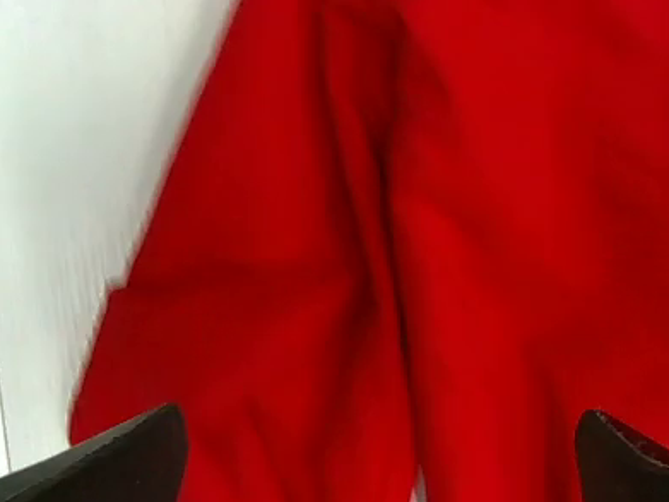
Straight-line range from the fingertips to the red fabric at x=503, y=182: 17 centimeters.
